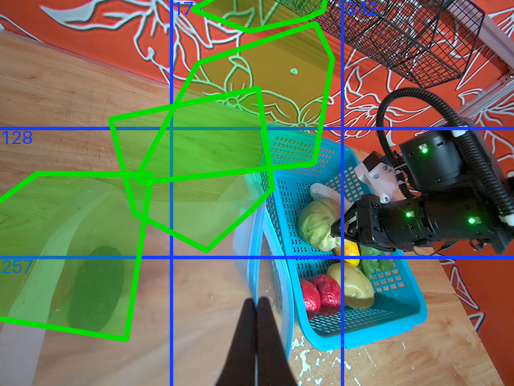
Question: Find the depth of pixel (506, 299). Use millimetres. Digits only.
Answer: 585

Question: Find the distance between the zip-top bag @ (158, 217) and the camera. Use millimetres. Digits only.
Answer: 354

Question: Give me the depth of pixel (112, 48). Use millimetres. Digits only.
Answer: 457

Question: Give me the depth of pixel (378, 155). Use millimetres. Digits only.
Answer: 358

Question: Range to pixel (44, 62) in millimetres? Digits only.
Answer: 394

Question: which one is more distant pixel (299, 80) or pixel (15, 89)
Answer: pixel (299, 80)

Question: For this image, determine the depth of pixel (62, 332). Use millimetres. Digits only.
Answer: 244

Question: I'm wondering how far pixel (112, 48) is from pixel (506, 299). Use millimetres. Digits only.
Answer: 1125

